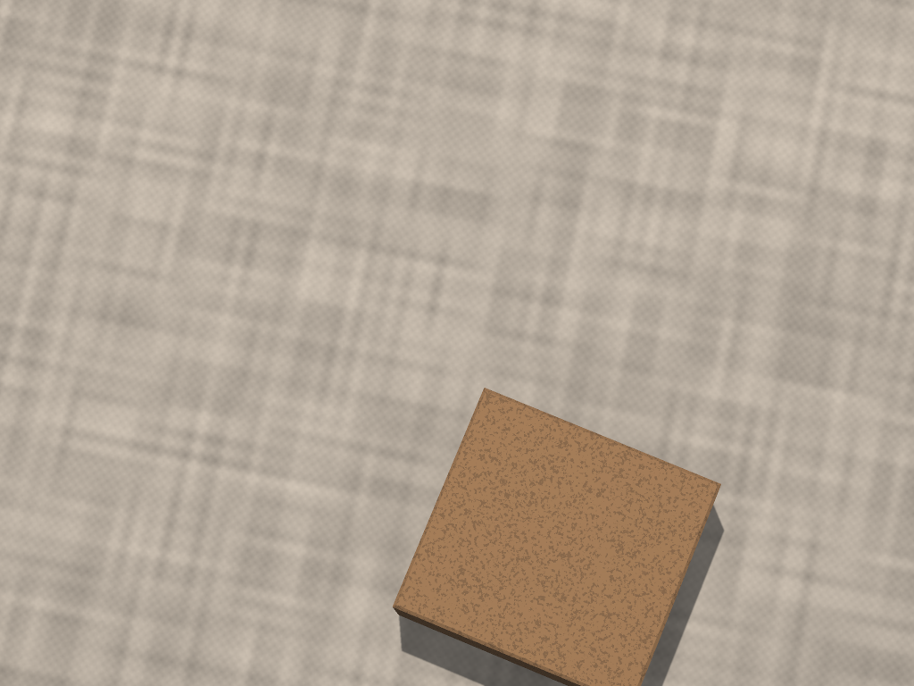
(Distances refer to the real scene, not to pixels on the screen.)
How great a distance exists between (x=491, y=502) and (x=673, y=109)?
122 mm

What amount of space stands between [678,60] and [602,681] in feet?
0.552

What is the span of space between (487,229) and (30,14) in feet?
0.445

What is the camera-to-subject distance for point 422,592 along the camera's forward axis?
57.6 cm

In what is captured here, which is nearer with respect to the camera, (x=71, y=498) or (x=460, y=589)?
(x=460, y=589)

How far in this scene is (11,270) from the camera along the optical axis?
2.053 ft

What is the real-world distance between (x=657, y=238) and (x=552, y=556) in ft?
0.314

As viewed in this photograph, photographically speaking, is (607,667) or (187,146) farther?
(187,146)

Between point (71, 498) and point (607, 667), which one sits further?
point (71, 498)

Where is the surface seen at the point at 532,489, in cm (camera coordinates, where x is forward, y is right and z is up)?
(58.0, 1.8, -3.5)

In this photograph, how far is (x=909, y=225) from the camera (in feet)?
2.040

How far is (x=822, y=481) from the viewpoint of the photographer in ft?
2.003

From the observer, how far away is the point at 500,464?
581 mm

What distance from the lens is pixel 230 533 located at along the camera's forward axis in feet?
2.008

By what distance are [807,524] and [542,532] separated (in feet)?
0.247

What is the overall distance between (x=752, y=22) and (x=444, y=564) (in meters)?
0.169

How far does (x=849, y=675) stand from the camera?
602mm

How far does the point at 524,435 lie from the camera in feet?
1.909

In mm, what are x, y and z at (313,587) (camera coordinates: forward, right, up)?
(609, -37, -62)

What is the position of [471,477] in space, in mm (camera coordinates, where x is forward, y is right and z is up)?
(581, 4, -33)

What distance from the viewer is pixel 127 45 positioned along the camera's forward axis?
63.6 cm
